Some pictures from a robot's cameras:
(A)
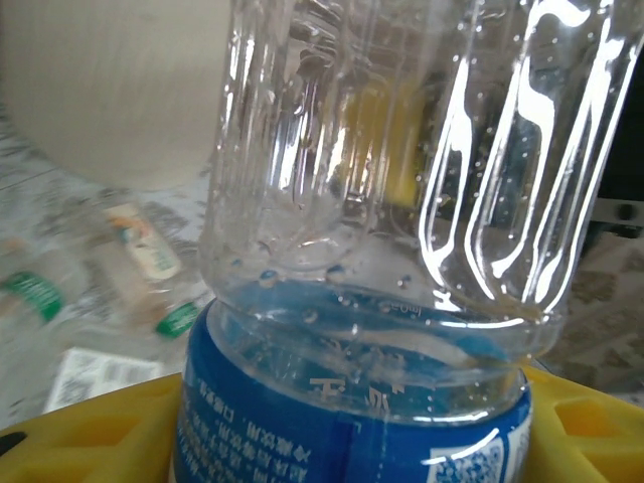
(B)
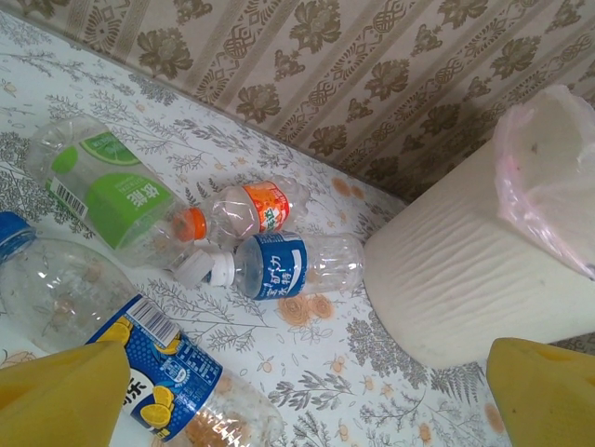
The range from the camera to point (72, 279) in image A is 29 centimeters.
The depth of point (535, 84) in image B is 58 centimeters.
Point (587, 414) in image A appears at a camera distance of 7 centimeters.
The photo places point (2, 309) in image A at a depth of 24 centimeters.
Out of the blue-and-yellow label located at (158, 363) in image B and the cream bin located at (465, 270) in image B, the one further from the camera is the cream bin.
